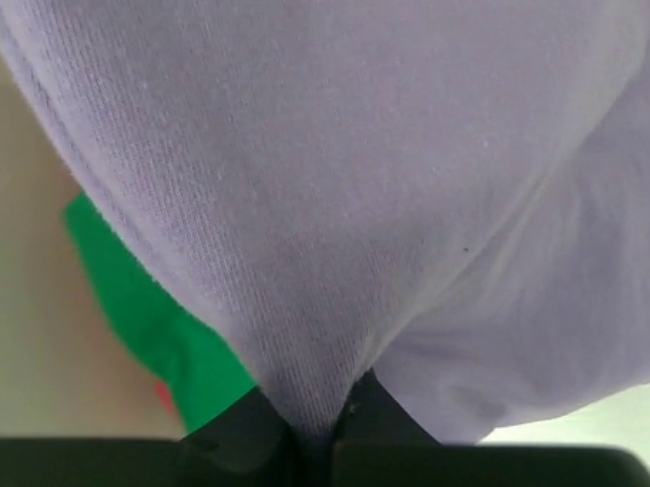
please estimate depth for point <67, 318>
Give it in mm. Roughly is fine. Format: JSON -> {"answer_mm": 372}
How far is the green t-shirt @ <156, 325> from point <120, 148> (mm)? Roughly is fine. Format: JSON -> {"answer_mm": 256}
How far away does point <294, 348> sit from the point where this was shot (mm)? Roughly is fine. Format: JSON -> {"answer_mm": 99}
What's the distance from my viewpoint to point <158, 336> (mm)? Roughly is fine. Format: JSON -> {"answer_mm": 336}
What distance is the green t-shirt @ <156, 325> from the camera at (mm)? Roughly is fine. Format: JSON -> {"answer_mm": 334}
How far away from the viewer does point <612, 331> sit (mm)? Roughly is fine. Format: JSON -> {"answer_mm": 240}
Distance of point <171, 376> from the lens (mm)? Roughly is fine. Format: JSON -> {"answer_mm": 341}
